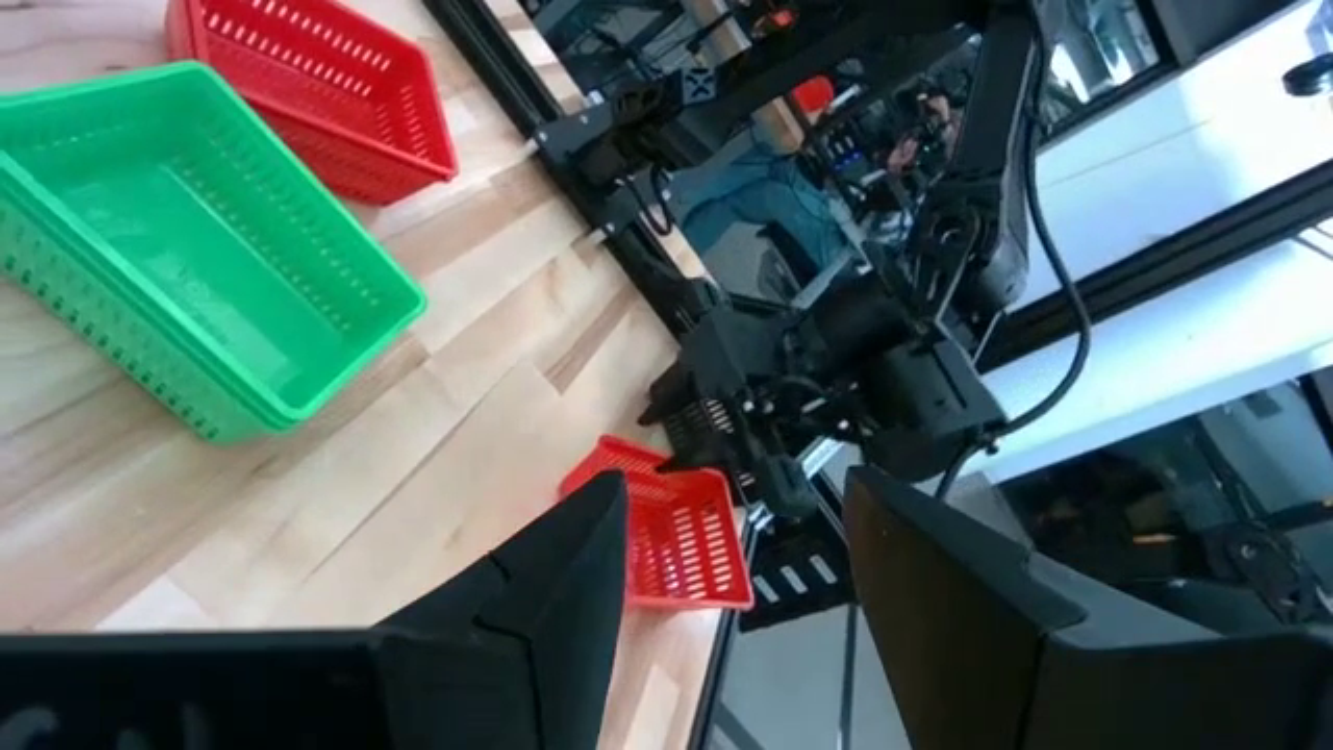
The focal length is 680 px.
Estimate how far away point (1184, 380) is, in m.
3.832
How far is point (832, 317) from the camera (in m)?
0.430
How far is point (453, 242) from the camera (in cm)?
51.7
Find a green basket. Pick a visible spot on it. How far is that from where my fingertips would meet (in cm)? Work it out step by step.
Where the fingertips would meet: pixel (735, 500), depth ≈ 11.0 cm
Green basket: pixel (182, 242), depth ≈ 33.8 cm
Ahead = object depth − fingertip depth = 33.8 − 11.0 = 22.8 cm
Right of the fingertips ≈ -25.9 cm
Down from the fingertips ≈ -9.0 cm
Straight-line distance = √(ahead² + right² + down²) = √(22.8² + (-25.9)² + (-9.0)²) = 35.7 cm
